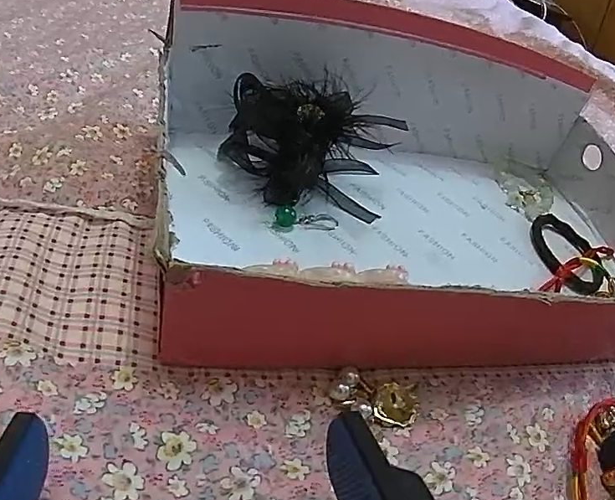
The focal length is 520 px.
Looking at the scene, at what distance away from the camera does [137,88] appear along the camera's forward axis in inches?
11.63

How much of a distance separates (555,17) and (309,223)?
2215 mm

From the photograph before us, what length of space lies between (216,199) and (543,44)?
2.318ft

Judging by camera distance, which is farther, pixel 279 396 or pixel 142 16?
pixel 142 16

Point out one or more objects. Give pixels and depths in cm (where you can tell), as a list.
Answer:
- red cardboard box [408,332]: 16.8 cm
- black feathered hair clip [295,131]: 22.7 cm
- gold earring [383,404]: 17.4 cm
- red cord bracelet [588,458]

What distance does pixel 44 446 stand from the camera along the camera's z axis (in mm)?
99

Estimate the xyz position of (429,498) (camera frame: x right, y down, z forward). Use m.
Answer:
(0.024, 0.044, 0.085)

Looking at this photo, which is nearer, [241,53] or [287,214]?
[287,214]

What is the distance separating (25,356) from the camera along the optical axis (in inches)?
5.66

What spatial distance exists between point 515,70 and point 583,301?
17.4 centimetres

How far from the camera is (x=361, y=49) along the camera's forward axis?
267 millimetres

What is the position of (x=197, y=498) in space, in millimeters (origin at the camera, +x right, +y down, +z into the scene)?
(-29, 70, 130)

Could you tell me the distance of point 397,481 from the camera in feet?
0.29

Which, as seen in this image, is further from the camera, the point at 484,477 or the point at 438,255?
the point at 438,255

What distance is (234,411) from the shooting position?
0.16m

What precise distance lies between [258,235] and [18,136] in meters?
0.14

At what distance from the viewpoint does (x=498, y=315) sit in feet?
0.55

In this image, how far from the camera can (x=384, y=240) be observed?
0.24 metres
